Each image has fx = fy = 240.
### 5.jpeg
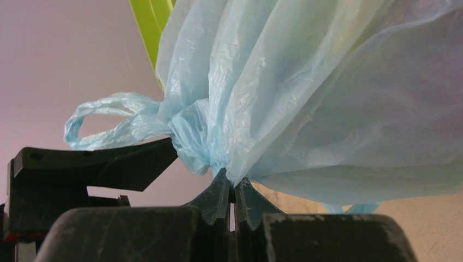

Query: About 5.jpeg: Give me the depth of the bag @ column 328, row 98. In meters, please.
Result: 0.129 metres.
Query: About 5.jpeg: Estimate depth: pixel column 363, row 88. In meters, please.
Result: 0.135 metres.
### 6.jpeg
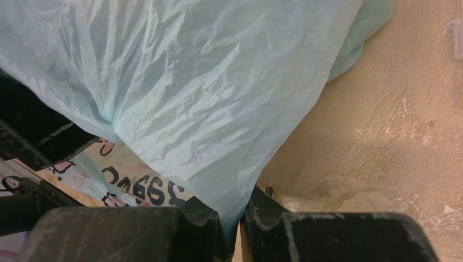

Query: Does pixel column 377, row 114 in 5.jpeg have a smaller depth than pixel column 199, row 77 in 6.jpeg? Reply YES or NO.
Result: NO.
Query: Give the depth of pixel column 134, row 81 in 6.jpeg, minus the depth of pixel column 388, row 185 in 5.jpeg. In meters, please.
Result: -0.064 metres.
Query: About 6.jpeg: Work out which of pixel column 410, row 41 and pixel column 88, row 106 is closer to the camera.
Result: Pixel column 88, row 106.
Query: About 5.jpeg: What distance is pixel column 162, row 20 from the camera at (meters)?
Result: 0.511 metres.
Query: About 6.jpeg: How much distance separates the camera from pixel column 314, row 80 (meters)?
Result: 0.100 metres.
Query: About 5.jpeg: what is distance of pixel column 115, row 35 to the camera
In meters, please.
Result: 0.579 metres.
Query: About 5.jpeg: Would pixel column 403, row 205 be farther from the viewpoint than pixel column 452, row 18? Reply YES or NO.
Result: YES.
